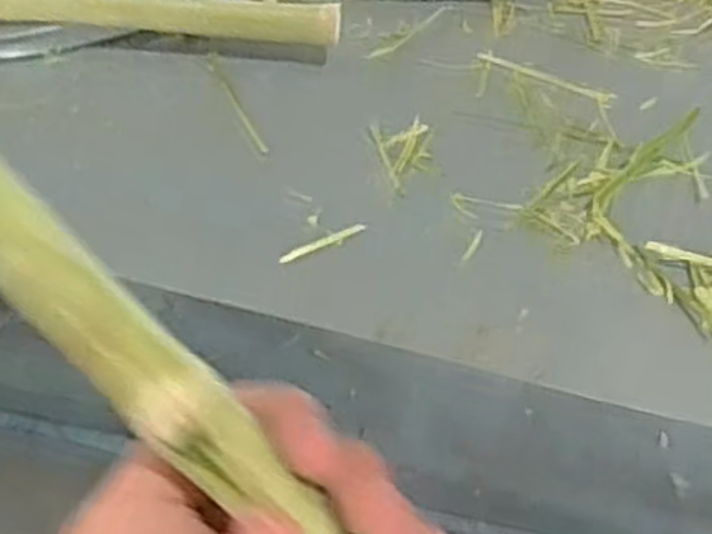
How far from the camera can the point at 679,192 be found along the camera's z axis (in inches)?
16.15

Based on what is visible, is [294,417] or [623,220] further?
[623,220]

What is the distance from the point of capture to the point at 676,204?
0.402 metres

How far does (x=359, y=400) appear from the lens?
4.253 feet

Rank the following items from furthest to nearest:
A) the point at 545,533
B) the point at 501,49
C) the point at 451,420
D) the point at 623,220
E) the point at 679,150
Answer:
1. the point at 451,420
2. the point at 545,533
3. the point at 501,49
4. the point at 679,150
5. the point at 623,220

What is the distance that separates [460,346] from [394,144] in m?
0.128

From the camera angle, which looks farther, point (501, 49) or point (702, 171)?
point (501, 49)

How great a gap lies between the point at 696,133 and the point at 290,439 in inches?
11.88

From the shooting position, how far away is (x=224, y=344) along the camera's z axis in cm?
130.6

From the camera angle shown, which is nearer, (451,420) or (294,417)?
(294,417)

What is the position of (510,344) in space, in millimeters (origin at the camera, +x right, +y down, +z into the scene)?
(59, 29, 341)

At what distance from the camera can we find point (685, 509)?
1.226m

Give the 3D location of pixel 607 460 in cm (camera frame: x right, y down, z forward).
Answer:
(34.7, 26.6, 125.3)

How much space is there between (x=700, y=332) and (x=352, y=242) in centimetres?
14.3

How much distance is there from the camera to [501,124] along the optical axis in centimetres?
44.5

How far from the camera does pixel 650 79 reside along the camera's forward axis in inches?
18.69

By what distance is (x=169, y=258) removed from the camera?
0.344 meters

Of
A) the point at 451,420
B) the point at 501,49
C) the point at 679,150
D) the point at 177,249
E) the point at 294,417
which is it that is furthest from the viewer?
the point at 451,420

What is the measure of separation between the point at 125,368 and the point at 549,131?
282 mm

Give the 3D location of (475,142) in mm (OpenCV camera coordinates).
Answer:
(58, -61, 434)

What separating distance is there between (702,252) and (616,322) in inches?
2.39

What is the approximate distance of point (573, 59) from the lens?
484 mm

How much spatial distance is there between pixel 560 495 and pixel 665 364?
921 millimetres
